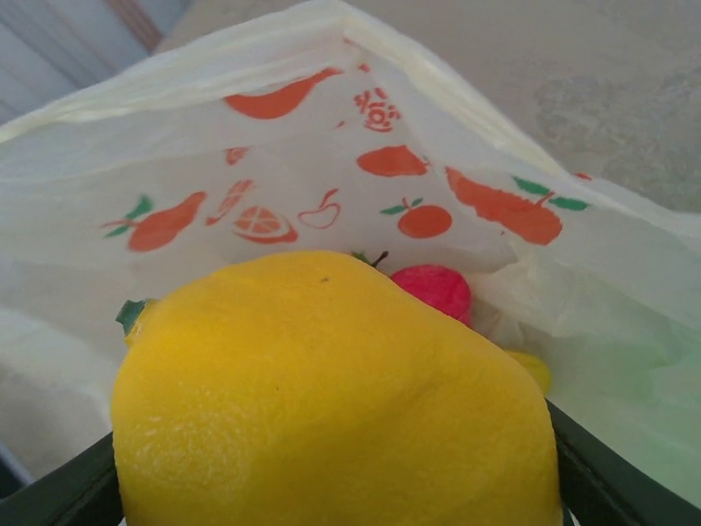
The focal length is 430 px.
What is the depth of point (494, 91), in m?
0.419
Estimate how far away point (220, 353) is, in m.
0.070
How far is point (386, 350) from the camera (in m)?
0.072
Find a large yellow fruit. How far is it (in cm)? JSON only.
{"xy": [292, 391], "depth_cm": 6.6}
